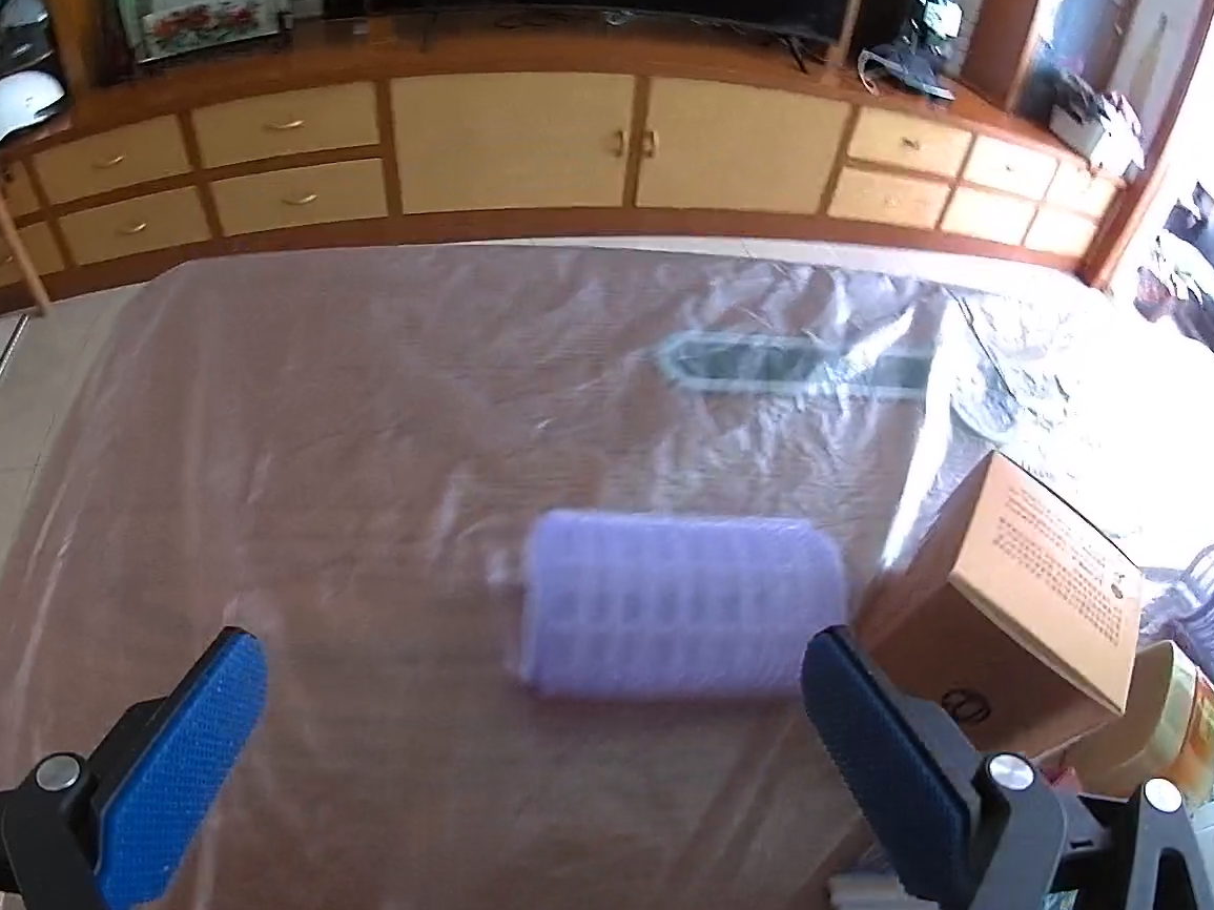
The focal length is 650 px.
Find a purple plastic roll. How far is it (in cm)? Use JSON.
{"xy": [681, 617], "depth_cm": 12.9}
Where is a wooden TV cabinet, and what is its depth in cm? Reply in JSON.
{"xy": [518, 144], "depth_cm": 137.1}
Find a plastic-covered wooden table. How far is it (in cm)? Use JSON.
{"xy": [434, 827], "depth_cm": 12.5}
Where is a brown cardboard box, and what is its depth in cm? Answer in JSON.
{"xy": [1023, 596], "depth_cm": 10.3}
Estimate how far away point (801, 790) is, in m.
0.131
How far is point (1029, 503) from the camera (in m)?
0.116
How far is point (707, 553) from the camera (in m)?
0.134
